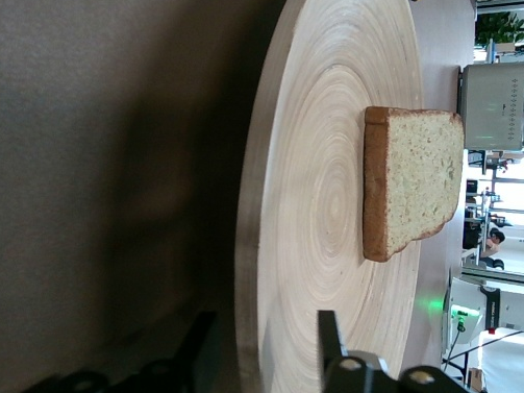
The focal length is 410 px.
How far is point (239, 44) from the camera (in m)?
0.178
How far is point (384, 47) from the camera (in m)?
0.283
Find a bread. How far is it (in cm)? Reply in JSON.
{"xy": [414, 147], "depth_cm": 31.9}
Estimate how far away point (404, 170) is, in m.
0.312
